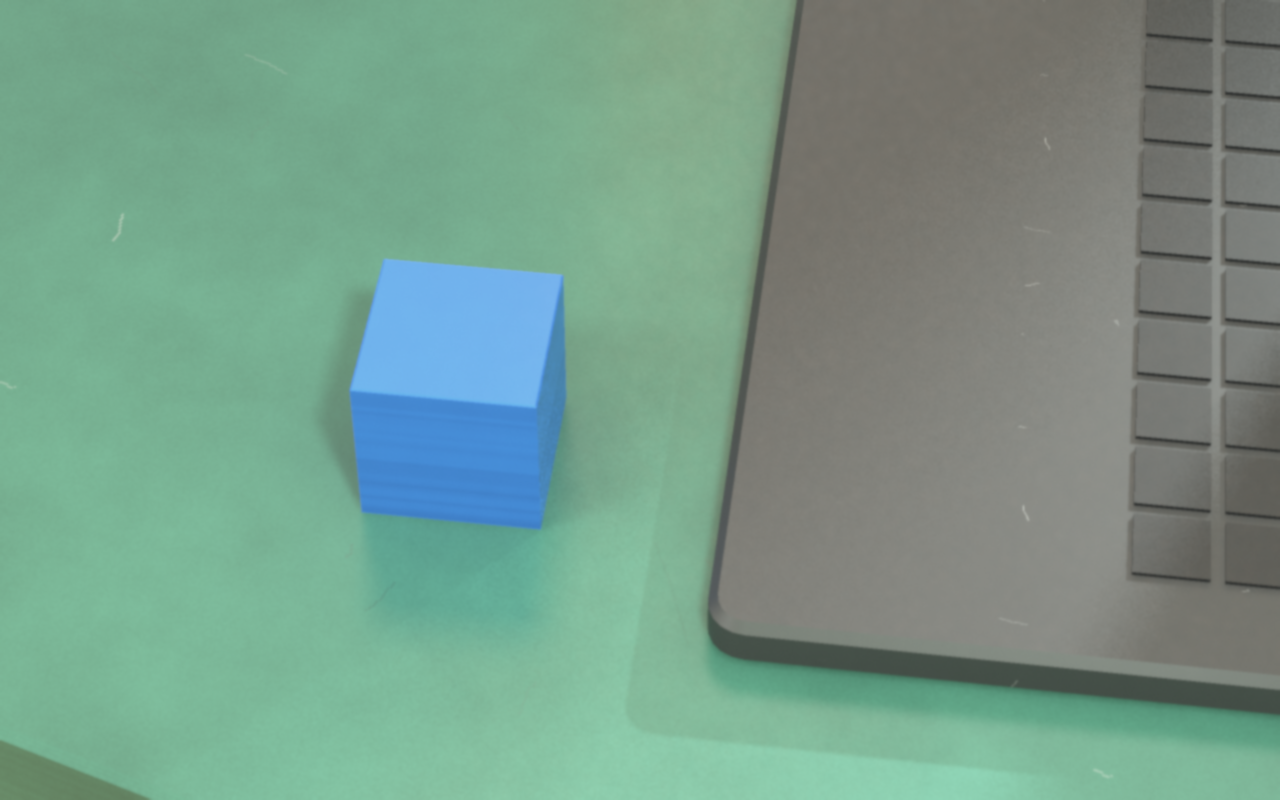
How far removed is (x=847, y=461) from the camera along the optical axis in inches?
25.67

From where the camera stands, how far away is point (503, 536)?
65.3cm

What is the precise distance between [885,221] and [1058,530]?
98 millimetres

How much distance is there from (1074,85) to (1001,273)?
0.07 metres

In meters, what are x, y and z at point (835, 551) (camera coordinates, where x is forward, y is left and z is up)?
(0.635, -0.040, -0.031)

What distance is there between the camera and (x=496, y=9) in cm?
77.2

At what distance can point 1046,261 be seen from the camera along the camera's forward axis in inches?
27.30

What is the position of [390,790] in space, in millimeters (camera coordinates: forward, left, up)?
(608, 49, -77)

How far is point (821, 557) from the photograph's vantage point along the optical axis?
0.63 meters

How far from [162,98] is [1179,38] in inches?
9.73

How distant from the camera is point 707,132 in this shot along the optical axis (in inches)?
29.16

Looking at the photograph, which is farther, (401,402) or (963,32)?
(963,32)

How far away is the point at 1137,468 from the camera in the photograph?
0.65 metres

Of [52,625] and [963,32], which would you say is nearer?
[52,625]

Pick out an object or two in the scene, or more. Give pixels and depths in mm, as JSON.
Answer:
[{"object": "cube", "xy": [460, 393], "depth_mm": 629}]

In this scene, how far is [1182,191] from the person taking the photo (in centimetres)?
70.8

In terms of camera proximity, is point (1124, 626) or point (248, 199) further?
point (248, 199)
